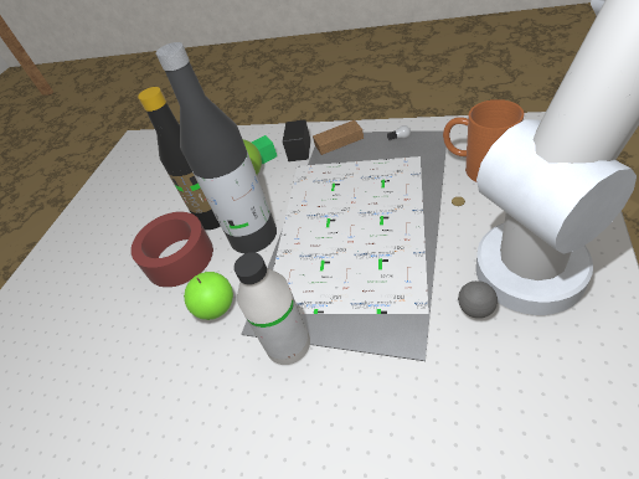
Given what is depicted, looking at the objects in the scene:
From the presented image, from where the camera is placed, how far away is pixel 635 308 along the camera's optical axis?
1.634 feet

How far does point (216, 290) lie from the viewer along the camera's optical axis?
56.3 centimetres

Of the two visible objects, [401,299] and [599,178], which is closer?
[599,178]

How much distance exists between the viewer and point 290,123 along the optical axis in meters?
0.79

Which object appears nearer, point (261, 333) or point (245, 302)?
point (245, 302)

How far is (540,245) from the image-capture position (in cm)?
46.2

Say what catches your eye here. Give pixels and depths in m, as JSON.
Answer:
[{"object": "bottle", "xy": [175, 156], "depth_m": 0.608}, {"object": "ball", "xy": [478, 299], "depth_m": 0.497}, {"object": "block", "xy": [297, 140], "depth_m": 0.755}]

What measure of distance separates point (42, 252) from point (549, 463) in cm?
78.8

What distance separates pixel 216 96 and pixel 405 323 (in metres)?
2.47

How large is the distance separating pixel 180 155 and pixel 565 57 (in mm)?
2308

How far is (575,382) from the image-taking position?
460mm

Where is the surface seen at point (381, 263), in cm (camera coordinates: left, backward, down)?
(-8.3, -60.1, 3.2)

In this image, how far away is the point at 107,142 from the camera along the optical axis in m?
2.57

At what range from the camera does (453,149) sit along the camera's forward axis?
0.68m

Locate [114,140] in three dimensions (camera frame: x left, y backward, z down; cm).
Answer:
(119.8, -256.5, -57.7)

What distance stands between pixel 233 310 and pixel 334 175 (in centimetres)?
28.3

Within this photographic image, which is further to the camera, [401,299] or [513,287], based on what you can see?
[401,299]

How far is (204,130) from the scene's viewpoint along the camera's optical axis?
1.688ft
